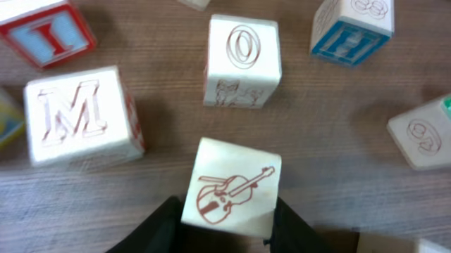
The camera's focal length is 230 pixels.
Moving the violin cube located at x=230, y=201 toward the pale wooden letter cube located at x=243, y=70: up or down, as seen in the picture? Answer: up
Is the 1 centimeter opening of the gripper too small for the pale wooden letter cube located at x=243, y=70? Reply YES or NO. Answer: YES
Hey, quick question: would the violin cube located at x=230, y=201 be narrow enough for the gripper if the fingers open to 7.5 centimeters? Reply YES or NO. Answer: YES
